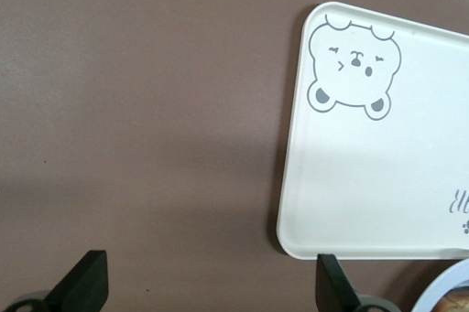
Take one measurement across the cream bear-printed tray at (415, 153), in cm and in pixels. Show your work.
True size ≈ 27.4 cm
Edge pixels: (400, 18), (400, 259)
Size in pixels = 259 − 18 = 241 px
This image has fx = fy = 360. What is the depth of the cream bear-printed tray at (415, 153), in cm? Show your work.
Depth = focal length × true size ÷ size in pixels = 360 × 27.4 ÷ 241 = 40.9 cm
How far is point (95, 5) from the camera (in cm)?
30.6
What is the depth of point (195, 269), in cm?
34.8
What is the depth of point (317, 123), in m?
0.371
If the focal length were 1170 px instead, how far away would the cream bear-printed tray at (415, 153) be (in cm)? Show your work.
Depth = focal length × true size ÷ size in pixels = 1170 × 27.4 ÷ 241 = 133.0 cm
